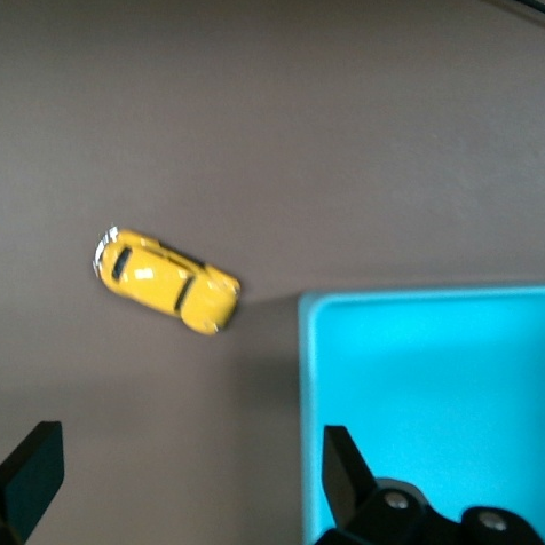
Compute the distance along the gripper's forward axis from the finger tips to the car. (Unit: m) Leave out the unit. 0.156
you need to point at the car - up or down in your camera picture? up
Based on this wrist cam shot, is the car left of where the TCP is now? yes
